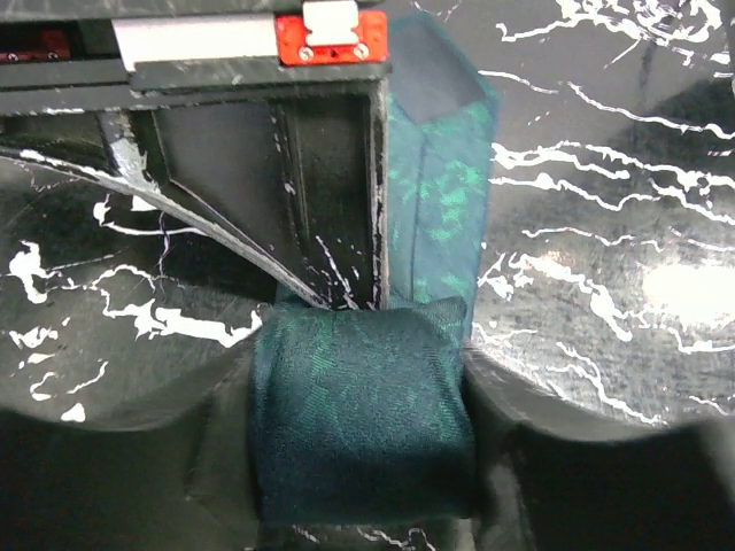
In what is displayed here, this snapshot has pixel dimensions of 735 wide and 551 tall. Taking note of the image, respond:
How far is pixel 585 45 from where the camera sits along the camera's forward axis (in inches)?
8.68

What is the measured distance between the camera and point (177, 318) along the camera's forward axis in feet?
0.499

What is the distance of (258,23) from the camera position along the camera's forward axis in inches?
3.08

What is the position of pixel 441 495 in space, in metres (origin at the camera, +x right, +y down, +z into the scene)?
(0.015, 0.045, 0.093)

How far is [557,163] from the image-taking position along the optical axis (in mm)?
194

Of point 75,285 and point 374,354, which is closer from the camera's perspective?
point 374,354

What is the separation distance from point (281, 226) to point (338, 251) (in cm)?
1.6

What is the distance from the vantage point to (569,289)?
6.83 inches

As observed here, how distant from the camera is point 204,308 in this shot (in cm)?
15.4

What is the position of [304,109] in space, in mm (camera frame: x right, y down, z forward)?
(-14, -38, 100)

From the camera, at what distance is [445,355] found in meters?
0.100

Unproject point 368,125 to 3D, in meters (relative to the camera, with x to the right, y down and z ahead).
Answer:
(0.000, -0.035, 0.100)

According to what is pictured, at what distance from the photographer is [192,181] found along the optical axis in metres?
0.113

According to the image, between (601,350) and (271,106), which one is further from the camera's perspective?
(601,350)

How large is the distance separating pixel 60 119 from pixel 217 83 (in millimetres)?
49

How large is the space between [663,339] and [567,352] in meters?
0.041

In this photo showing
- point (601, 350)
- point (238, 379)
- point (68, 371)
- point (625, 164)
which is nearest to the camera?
point (238, 379)

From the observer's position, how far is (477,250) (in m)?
0.171

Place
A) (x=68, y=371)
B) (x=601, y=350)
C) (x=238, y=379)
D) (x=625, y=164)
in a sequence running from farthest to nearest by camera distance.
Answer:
1. (x=625, y=164)
2. (x=601, y=350)
3. (x=68, y=371)
4. (x=238, y=379)

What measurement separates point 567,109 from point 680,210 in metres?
0.066

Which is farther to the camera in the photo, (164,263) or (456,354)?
(164,263)

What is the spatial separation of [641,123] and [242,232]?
19.3cm

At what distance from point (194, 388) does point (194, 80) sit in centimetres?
5.7
